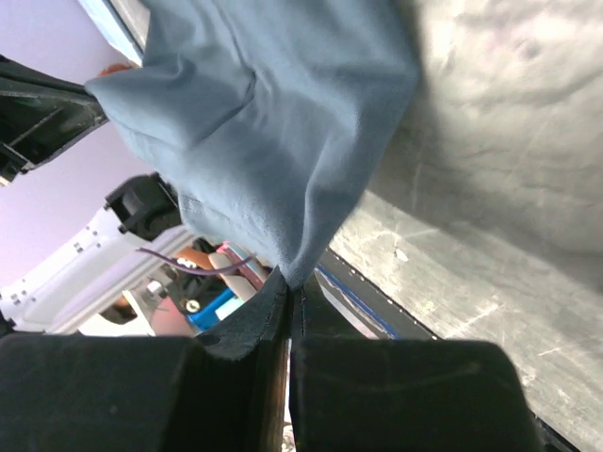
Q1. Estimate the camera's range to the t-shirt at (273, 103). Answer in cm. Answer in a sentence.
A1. The range from the camera to the t-shirt at (273, 103) is 16.1 cm.

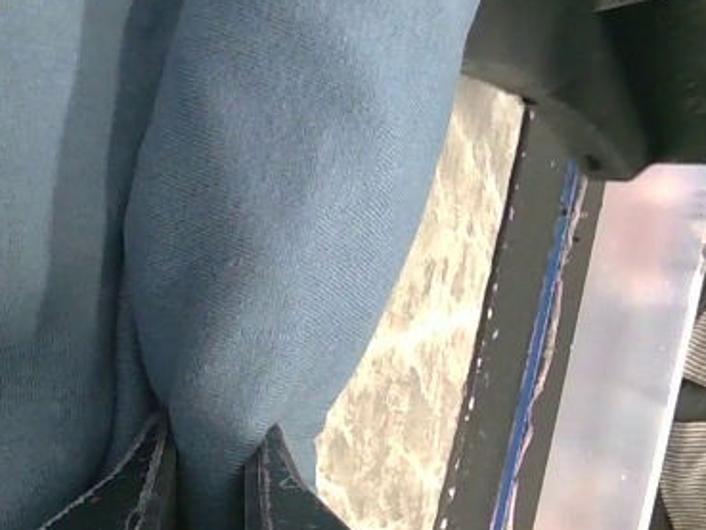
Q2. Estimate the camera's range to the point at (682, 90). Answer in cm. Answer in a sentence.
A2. The range from the camera to the point at (682, 90) is 22.8 cm.

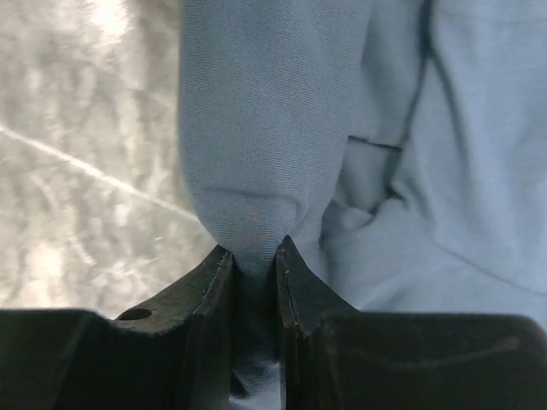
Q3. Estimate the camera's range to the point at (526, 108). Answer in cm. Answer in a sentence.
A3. The range from the camera to the point at (526, 108) is 16.2 cm.

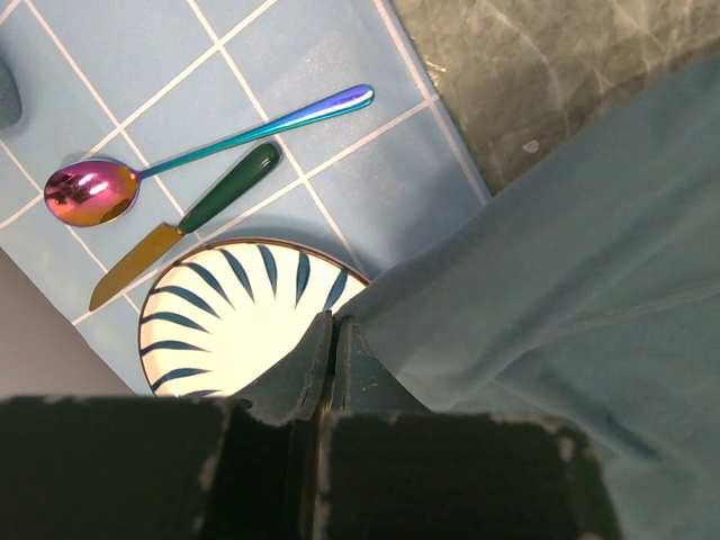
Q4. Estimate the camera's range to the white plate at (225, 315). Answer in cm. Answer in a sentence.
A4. The range from the camera to the white plate at (225, 315) is 29.5 cm.

